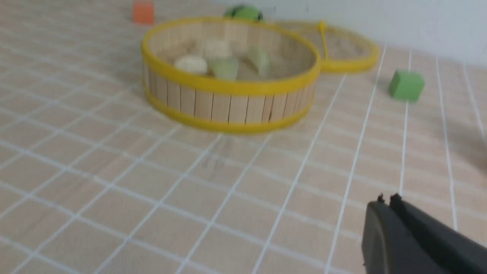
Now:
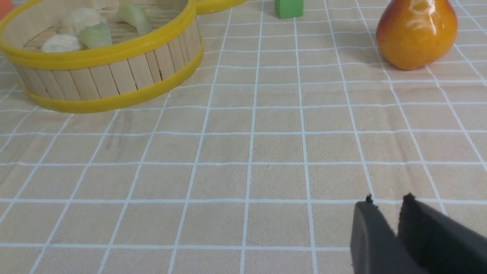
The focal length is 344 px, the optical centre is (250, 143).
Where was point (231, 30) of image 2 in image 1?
[340, 94]
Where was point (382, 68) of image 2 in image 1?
out of view
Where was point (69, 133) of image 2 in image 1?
[174, 141]
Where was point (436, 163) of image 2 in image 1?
out of view
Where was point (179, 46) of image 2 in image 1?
[295, 95]
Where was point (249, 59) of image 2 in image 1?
[353, 126]
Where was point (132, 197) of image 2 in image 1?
[216, 221]
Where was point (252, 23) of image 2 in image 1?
[363, 94]
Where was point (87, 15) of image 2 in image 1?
[218, 44]
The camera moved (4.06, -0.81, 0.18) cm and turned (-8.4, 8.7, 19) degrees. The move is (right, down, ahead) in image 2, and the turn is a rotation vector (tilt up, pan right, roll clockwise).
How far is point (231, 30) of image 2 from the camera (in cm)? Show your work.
In image 1: (340, 94)
Lens distortion: small
Without the rotation = (340, 94) rotated by (8.4, -8.7, -19) degrees = (260, 25)
Shift in x = 260 - 231 = 29 px
Pixels from centre = 260 - 250 = 10 px
Depth = (focal length × move right - pixels from centre × move ahead) / shift = (344 × 4.06 - 10 × 0.18) / 29 = (1396.64 - 1.8) / 29 = 1394.84 / 29 = 48.1 cm
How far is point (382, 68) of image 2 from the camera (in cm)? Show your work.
In image 1: out of view, so can't triangulate
Estimated depth ≈ 39.2 cm
